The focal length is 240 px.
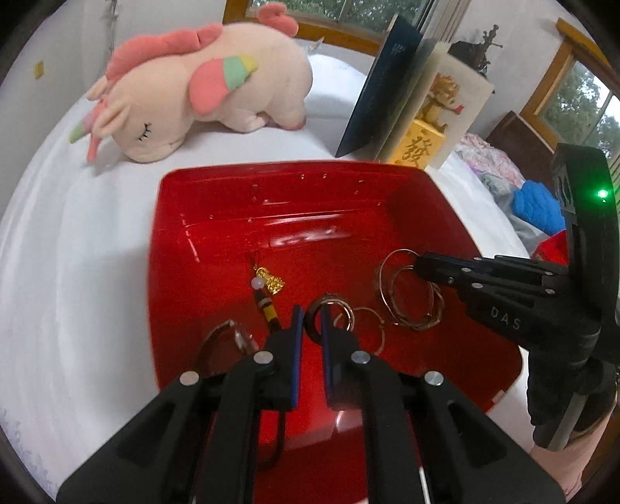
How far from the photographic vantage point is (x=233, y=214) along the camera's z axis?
0.680 feet

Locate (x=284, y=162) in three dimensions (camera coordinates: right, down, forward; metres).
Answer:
(-0.021, -0.073, 0.176)

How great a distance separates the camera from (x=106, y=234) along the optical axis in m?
0.17

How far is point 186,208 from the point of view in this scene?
0.18m

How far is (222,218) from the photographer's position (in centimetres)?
20.7

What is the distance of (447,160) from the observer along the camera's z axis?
1.401 feet

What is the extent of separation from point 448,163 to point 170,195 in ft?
1.65

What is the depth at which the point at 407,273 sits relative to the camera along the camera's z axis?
23.1 centimetres

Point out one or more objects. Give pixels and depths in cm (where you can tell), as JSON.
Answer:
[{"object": "white bed", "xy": [78, 271]}, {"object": "gold bangle", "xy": [410, 322]}, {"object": "dark cord", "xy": [261, 295]}, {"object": "red tray", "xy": [216, 218], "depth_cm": 20.4}, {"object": "pink plush unicorn", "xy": [200, 89], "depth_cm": 16.8}, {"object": "smaller ring", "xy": [367, 322]}]

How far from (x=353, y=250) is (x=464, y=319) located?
134mm

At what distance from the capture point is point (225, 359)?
0.495ft

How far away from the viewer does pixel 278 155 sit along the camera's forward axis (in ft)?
0.93

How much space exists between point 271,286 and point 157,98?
213mm

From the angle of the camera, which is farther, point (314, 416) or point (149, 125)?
point (149, 125)

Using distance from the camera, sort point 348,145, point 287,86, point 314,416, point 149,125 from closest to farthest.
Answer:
1. point 314,416
2. point 149,125
3. point 287,86
4. point 348,145

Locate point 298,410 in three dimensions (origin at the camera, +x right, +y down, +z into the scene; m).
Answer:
(-0.009, 0.111, 0.145)

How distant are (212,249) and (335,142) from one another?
0.25 m

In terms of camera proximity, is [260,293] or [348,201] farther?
[348,201]
